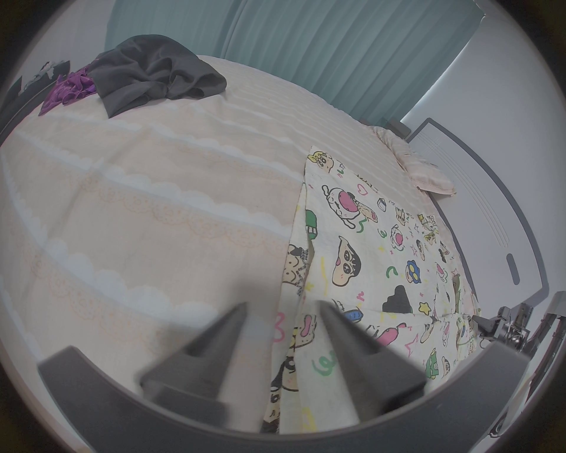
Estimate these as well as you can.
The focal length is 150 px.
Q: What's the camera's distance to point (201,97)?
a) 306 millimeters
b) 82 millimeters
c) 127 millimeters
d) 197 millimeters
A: d
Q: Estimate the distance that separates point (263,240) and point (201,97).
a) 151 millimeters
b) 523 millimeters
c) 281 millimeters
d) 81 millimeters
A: c
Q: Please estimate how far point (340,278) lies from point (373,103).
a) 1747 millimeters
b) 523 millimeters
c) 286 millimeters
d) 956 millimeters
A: a
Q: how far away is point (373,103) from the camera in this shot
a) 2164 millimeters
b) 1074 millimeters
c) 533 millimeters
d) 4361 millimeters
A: b
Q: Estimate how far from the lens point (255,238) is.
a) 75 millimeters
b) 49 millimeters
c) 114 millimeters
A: c
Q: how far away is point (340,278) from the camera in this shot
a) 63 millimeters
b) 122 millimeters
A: b
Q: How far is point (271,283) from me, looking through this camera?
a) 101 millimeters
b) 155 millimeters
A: a
